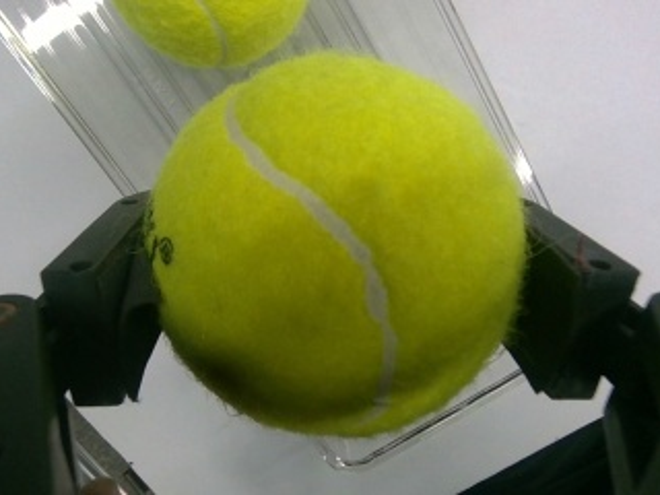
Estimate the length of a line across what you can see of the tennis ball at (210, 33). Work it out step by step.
True span ~ 4.5 cm
Opposite edges: (139, 33), (289, 33)
Apparent span = 289 - 139 = 150 px
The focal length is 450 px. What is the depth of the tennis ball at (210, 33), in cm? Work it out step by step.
Depth = focal length * true span / apparent span = 450 * 4.5 / 150 = 13.5 cm
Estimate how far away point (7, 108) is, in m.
0.18
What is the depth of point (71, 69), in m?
0.17
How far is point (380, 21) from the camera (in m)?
0.18
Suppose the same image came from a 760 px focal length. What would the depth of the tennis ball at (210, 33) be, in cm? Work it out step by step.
Depth = focal length * true span / apparent span = 760 * 4.5 / 150 = 22.8 cm
